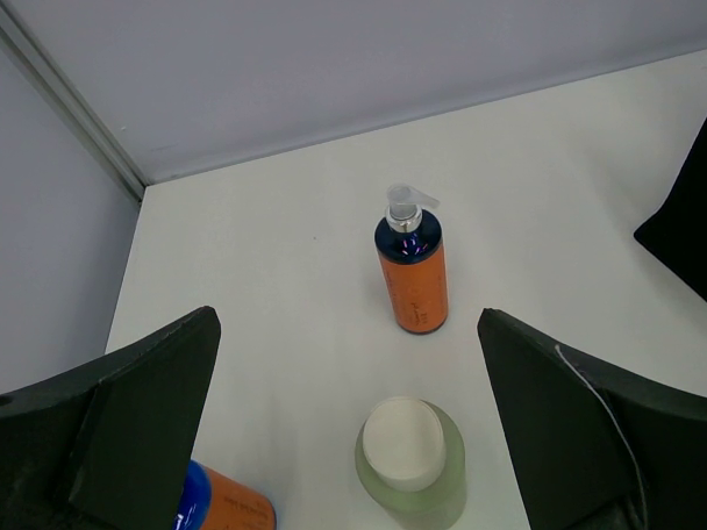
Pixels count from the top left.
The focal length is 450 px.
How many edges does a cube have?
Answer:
A cube has 12 edges.
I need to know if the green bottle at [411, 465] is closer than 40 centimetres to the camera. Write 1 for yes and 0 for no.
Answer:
1
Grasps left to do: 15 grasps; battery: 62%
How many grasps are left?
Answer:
There are 15 grasps left to do.
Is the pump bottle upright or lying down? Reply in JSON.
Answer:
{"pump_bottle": "upright"}
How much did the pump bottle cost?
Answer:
Can't tell from the photo.
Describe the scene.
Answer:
A white tabletop stands against pale grey panels, seen from above between two dark gripper fingers. On it are a dark pump bottle with an orange label, a pale green container with a whitish cap, and a blue and orange item partly hidden by the left finger. A black object pokes in at the right edge.
